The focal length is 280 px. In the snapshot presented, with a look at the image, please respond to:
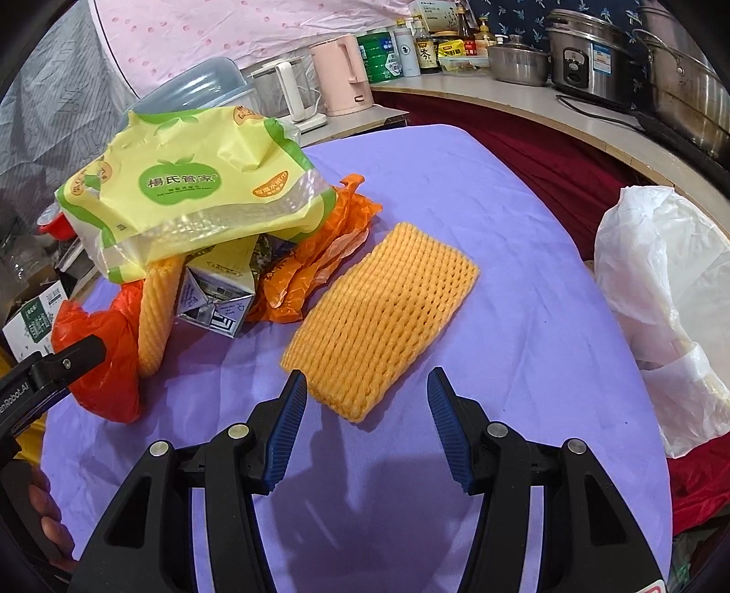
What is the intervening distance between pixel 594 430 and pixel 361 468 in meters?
0.128

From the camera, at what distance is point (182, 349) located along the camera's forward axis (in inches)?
7.56

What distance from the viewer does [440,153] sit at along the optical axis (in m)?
0.318

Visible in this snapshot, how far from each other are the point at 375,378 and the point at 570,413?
0.110 meters

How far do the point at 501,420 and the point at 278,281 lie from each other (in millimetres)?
154

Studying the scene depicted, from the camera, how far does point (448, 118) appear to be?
563mm

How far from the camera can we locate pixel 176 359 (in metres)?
0.186

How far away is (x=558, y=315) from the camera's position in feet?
0.502

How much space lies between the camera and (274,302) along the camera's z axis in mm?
171

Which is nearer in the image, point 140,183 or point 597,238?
point 140,183

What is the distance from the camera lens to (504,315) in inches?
6.39

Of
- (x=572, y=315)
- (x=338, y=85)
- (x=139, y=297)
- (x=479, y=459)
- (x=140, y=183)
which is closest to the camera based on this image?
(x=479, y=459)

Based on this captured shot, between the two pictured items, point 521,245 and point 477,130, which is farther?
point 477,130

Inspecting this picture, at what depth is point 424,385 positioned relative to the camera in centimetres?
14.5

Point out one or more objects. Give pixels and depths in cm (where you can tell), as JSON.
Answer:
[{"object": "orange foam net", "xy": [383, 319]}, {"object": "white bag", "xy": [661, 291]}, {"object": "orange wrapper", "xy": [319, 255], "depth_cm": 19.1}, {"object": "milk carton", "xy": [219, 291], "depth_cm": 15.0}]

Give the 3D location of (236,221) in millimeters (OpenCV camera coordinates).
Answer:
(-61, -39, 117)

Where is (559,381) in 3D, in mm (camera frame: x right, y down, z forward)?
(108, 42, 128)

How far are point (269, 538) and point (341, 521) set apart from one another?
0.137 ft
